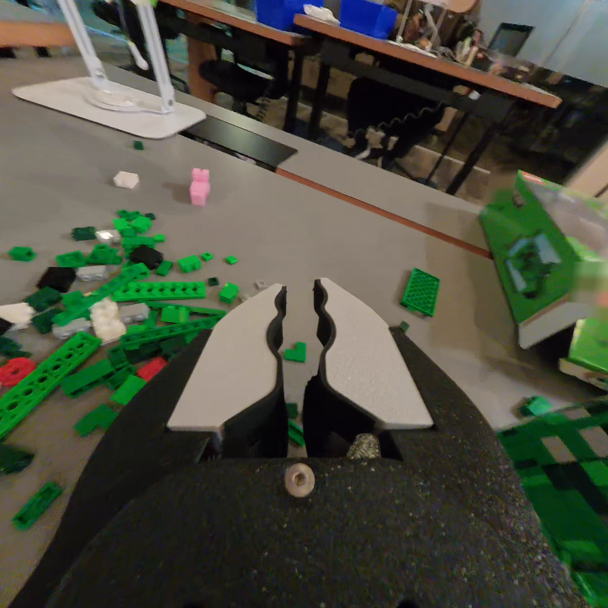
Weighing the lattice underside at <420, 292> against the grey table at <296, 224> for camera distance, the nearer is the lattice underside.
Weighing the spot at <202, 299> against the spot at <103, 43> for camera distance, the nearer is the spot at <202, 299>.
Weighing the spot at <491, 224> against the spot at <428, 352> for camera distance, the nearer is the spot at <428, 352>.
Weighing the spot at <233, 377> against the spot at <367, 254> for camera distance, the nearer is the spot at <233, 377>.
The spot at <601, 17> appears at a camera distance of 2.144 metres.
